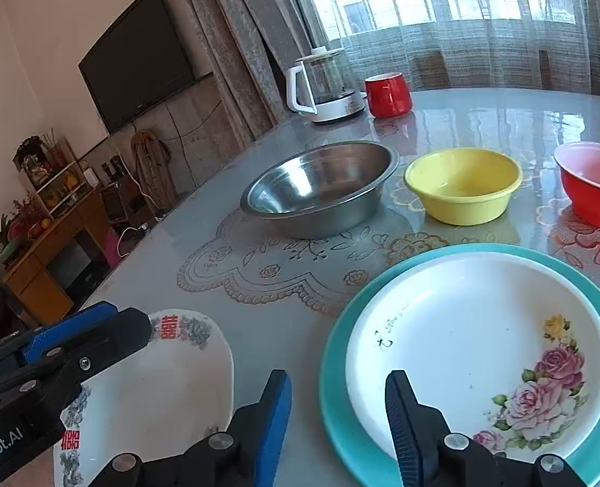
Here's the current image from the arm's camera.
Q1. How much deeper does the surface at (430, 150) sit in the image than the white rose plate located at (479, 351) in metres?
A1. 0.279 metres

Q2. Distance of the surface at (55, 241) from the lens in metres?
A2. 2.230 metres

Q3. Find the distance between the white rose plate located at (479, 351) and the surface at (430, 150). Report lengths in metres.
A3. 0.356 metres

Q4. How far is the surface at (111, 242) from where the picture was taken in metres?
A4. 2.414 metres

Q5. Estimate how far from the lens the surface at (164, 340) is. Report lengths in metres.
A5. 0.255 metres

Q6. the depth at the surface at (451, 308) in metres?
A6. 0.195 metres

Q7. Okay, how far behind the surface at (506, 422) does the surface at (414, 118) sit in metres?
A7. 0.463 metres

